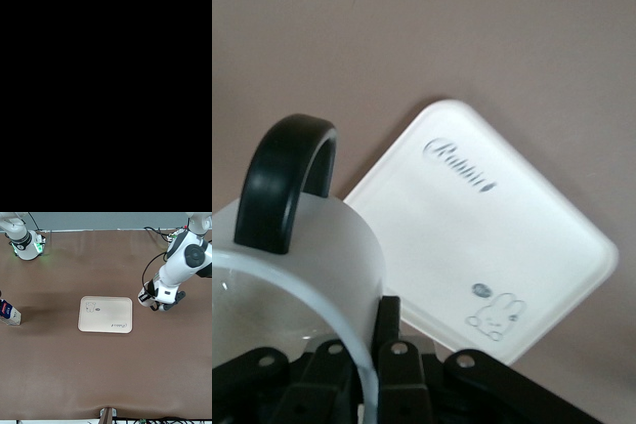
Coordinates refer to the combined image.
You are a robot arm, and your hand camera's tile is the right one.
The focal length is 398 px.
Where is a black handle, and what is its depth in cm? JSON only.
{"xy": [286, 183], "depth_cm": 10.7}
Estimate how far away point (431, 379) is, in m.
0.111
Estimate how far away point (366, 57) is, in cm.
35.5
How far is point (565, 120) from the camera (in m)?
0.403
